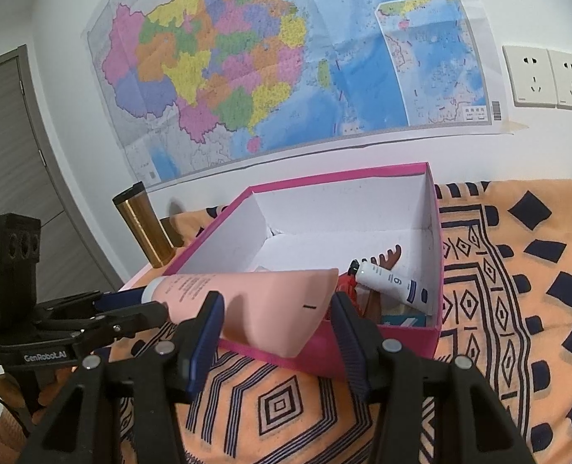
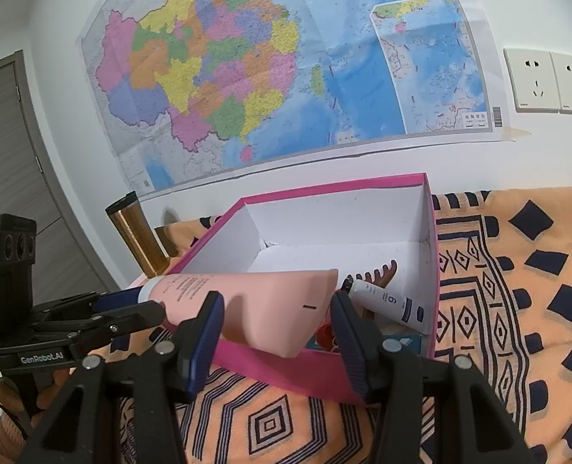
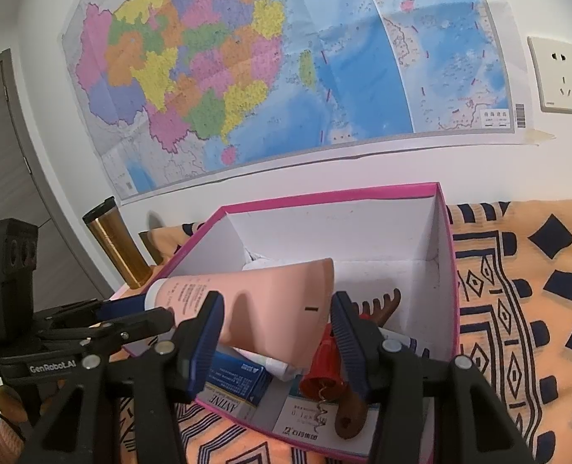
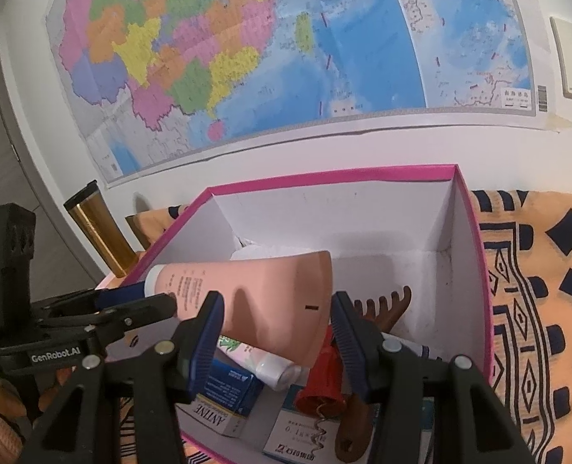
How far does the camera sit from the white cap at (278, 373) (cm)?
Roughly 17.9 cm
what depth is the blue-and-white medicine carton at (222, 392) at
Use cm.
Roughly 18.1 cm
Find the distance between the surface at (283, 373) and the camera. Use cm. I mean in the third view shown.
Roughly 20.6 cm
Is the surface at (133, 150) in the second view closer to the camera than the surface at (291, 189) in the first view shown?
No
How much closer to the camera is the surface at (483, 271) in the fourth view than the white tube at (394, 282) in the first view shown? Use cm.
13.5 cm
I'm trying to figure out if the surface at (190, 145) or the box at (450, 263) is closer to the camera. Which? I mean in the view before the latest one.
The box at (450, 263)
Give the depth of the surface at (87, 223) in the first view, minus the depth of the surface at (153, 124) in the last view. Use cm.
74.9 cm
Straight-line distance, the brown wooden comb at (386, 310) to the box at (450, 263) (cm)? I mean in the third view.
Roughly 8.8 cm
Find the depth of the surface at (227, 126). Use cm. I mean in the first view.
Roughly 45.9 cm
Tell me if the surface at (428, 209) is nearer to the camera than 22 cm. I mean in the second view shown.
No
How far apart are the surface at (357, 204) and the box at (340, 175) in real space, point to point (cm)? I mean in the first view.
Roughly 5.3 cm
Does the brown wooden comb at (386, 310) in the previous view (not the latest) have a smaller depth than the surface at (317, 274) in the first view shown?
No
